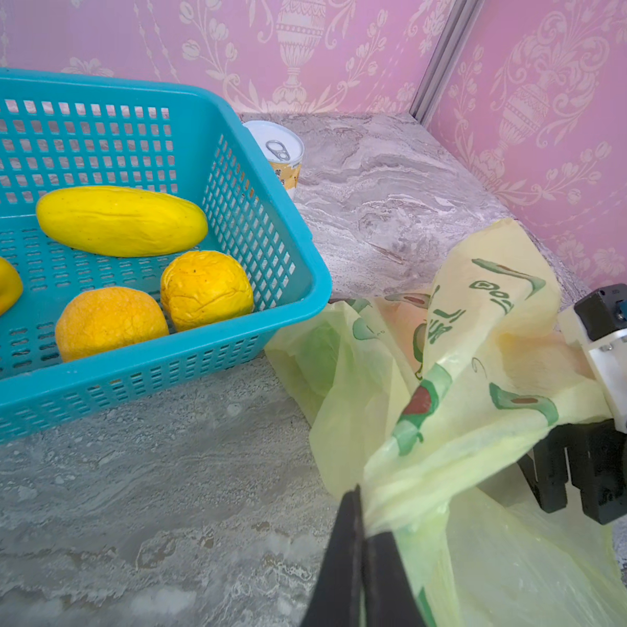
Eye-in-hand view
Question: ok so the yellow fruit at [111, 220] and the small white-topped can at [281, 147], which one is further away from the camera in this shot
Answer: Comparing the small white-topped can at [281, 147] and the yellow fruit at [111, 220], the more distant object is the small white-topped can.

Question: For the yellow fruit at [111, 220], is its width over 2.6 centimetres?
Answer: Yes.

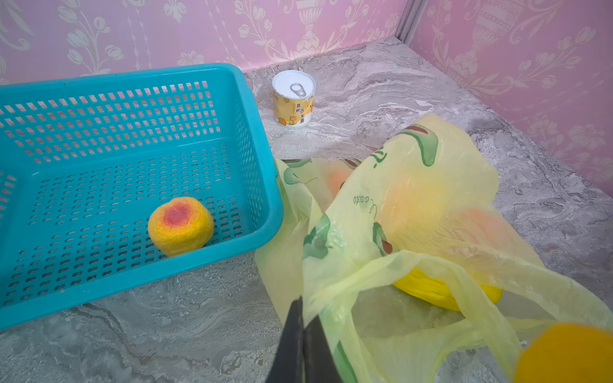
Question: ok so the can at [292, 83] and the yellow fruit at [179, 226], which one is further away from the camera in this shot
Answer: Comparing the yellow fruit at [179, 226] and the can at [292, 83], the more distant object is the can.

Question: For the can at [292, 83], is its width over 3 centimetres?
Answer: Yes.

